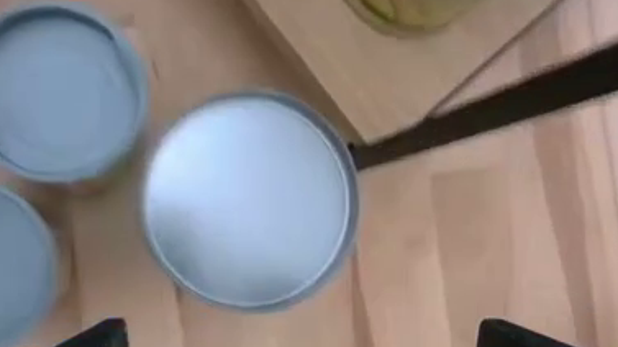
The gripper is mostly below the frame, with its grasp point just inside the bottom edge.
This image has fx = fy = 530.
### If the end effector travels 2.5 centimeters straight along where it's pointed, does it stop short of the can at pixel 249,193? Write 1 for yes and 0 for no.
1

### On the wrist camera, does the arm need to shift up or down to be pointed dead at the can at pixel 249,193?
Up, in the camera frame.

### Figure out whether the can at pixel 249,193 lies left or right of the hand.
I'm going with left.

